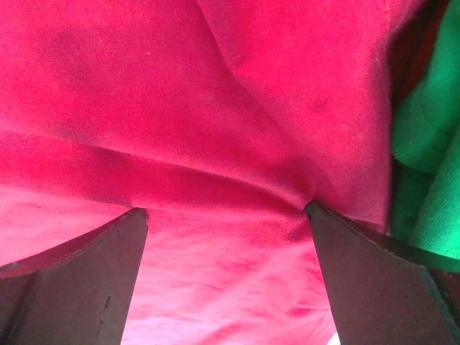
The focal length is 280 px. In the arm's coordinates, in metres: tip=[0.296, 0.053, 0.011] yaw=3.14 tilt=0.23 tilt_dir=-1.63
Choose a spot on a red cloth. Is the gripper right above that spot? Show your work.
Red cloth: at (214, 115)
Where the gripper would land: (228, 209)
Offset right in the picture ≈ -0.005 m
Offset up in the picture ≈ 0.056 m
Picture right, in the arm's axes = (cos(yaw), sin(yaw)) = (cos(3.14), sin(3.14)) = (-1.000, 0.002)
Picture up, in the arm's axes = (-sin(yaw), cos(yaw)) = (-0.002, -1.000)
Move = offset right × picture right + offset up × picture up = -0.005 × (-1.000, 0.002) + 0.056 × (-0.002, -1.000) = (0.005, -0.056) m
Goal = tip + move = (0.296, 0.053) + (0.005, -0.056) = (0.301, -0.003) m
Distance to move = √(0.005² + (-0.056)²) = 0.056 m
Lined up (within 0.02 m)? 0.056 ≥ 0.02, so no
